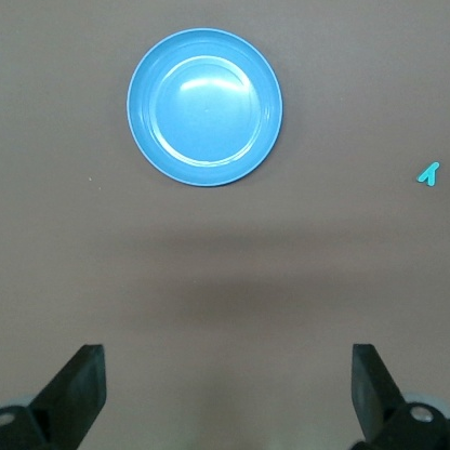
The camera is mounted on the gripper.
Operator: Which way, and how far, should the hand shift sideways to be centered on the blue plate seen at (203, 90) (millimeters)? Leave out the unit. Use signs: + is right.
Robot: -59
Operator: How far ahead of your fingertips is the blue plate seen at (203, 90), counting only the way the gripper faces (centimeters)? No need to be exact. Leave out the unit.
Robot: 40
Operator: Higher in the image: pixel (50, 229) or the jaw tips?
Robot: pixel (50, 229)
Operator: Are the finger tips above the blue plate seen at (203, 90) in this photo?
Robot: no
